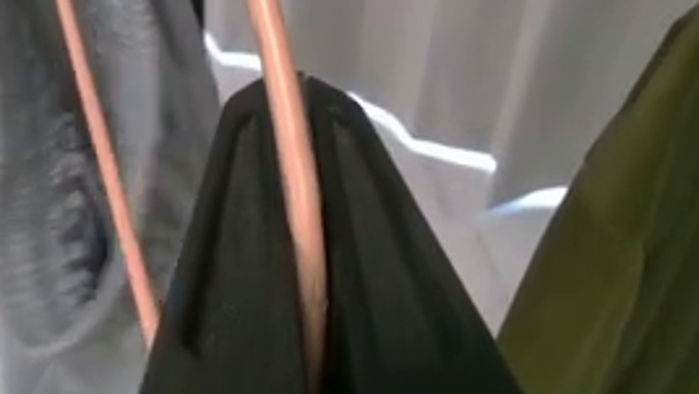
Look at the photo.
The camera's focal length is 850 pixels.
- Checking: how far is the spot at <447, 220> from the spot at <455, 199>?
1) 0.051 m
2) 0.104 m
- 1) 0.051 m
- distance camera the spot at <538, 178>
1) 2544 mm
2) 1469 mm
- 2) 1469 mm
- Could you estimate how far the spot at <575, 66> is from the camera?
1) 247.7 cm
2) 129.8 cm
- 2) 129.8 cm
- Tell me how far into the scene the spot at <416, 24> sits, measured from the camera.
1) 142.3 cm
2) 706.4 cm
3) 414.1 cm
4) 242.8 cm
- 1) 142.3 cm
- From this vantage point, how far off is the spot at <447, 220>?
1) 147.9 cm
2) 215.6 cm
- 1) 147.9 cm
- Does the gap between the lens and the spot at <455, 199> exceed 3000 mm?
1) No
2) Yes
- 1) No
